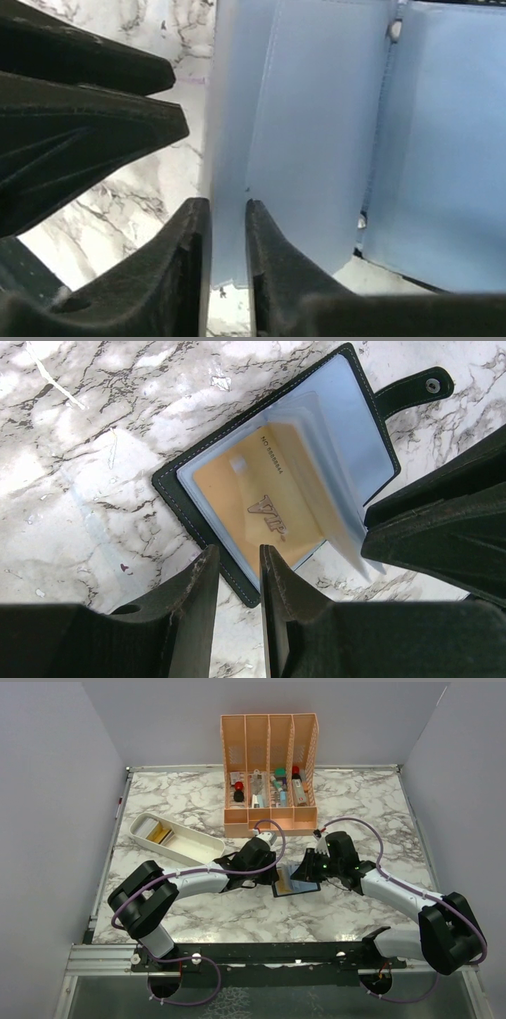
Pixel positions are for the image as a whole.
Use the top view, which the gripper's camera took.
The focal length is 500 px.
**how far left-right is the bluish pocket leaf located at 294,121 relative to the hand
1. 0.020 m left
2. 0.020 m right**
2

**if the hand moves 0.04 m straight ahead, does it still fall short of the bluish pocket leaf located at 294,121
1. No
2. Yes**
1

